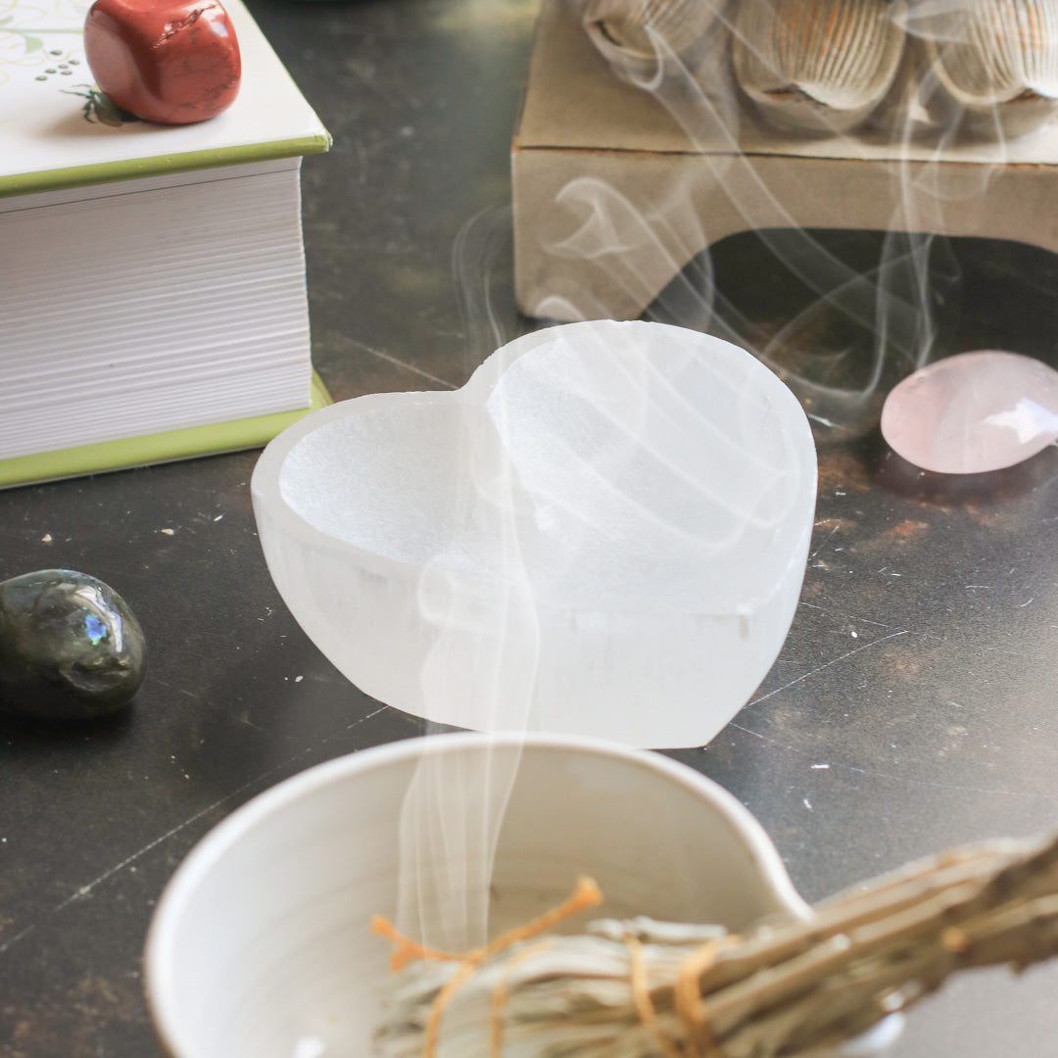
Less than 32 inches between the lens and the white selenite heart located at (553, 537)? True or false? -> true
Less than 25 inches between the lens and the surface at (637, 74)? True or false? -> true
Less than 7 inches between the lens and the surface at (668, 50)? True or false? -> false
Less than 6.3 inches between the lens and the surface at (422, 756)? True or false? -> false
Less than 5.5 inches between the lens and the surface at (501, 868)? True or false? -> false
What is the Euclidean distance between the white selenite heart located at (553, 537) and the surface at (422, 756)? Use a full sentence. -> The surface at (422, 756) lies at a distance from the white selenite heart located at (553, 537) of about 9.1 centimetres.
